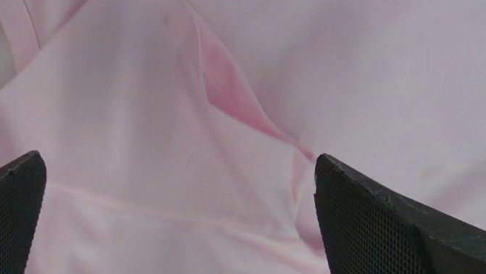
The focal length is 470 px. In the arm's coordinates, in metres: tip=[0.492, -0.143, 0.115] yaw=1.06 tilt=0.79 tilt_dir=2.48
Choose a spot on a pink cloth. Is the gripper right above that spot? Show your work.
Pink cloth: pixel (236, 5)
Spot straight below the gripper: (152, 122)
Offset right in the image ≈ 0.043 m
Offset up in the image ≈ 0.062 m
Image right, in the arm's axes = (cos(yaw), sin(yaw)) = (cos(1.06), sin(1.06)) = (0.489, 0.872)
Image up, in the arm's axes = (-sin(yaw), cos(yaw)) = (-0.872, 0.489)
Move = offset right × image right + offset up × image up = 0.043 × (0.489, 0.872) + 0.062 × (-0.872, 0.489) = (-0.033, 0.068) m
New position = tip + move = (0.492, -0.143) + (-0.033, 0.068) = (0.459, -0.075) m
Length of the move = √((-0.033)² + 0.068²) = 0.076 m
Lined up (within 0.02 m)? 0.076 ≥ 0.02, so no
